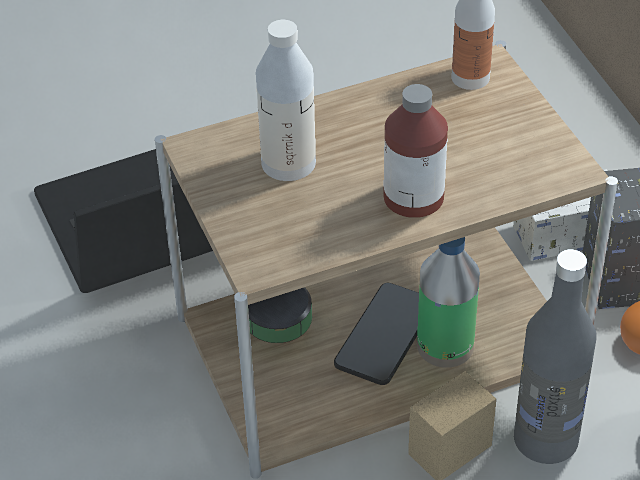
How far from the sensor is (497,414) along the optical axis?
178.4 centimetres

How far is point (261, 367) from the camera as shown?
71.72 inches

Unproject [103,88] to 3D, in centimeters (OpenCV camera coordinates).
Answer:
(-32.1, -22.5, 222.5)

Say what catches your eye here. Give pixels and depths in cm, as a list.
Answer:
- box [451,426]: 166.2 cm

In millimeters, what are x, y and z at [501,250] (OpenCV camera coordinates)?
(236, 14, 1953)

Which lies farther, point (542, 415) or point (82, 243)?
point (82, 243)

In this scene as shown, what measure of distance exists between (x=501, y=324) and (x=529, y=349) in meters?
0.240

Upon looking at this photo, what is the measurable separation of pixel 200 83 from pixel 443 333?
0.656 m

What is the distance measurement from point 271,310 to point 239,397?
0.119 metres

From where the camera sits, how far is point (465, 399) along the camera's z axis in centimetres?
168.8

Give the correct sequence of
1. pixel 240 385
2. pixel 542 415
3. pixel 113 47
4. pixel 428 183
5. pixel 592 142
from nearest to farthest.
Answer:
pixel 428 183, pixel 542 415, pixel 240 385, pixel 592 142, pixel 113 47

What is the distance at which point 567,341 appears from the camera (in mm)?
1591

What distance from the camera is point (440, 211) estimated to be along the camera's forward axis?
5.232 ft

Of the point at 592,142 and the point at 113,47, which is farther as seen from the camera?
the point at 113,47

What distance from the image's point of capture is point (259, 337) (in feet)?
6.053

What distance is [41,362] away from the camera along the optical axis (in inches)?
73.01

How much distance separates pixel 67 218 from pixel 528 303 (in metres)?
0.625

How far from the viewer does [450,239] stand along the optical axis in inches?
62.33
